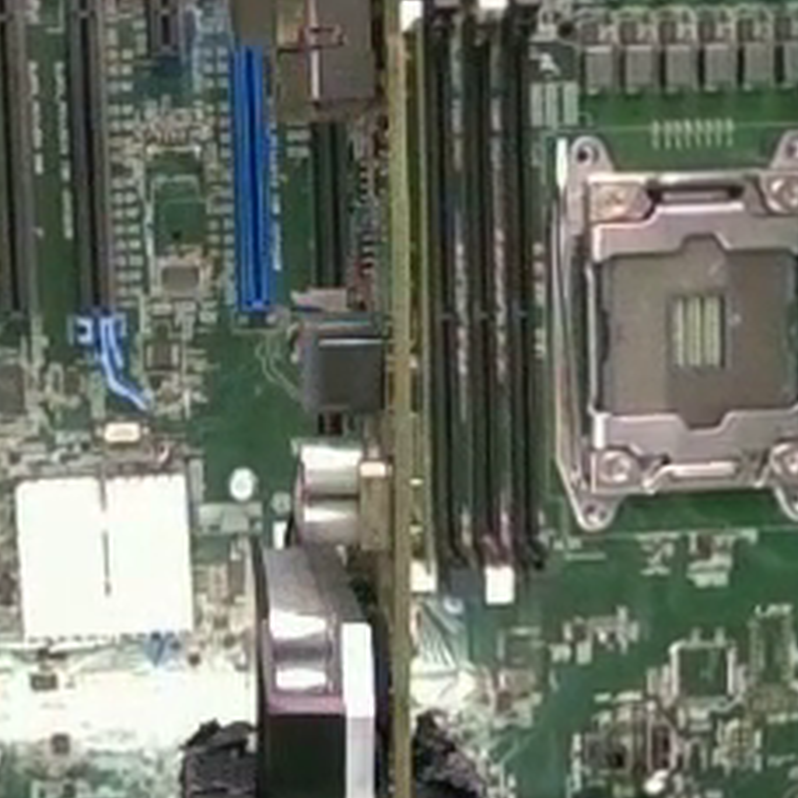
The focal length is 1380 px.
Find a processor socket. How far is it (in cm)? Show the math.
Position in the image: (694, 281)
Edge pixels: (696, 173), (696, 491)
Apparent span = 491 - 173 = 318 px
Actual span ≈ 8.4 cm
Depth = focal length · actual span / apparent span = 1380 · 8.4 / 318 = 36.5 cm
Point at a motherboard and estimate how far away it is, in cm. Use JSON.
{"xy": [719, 22], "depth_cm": 35.7}
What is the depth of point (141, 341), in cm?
35.9
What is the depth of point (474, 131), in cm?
35.6
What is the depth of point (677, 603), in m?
0.371
